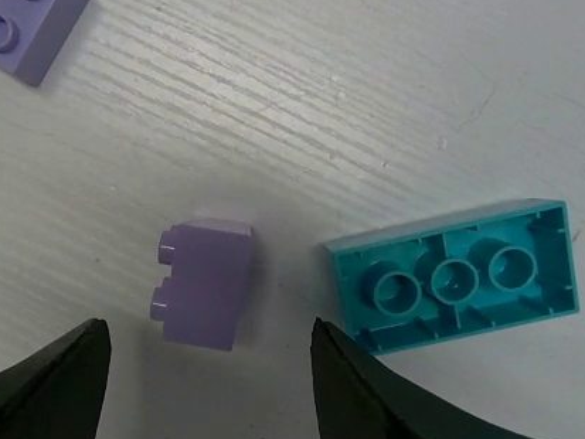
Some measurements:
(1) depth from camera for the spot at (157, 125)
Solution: 168 millimeters
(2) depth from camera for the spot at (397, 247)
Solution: 158 millimeters
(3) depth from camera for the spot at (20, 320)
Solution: 169 millimeters
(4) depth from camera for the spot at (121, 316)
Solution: 172 millimeters
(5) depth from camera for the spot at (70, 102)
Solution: 165 millimeters
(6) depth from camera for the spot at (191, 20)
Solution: 166 millimeters
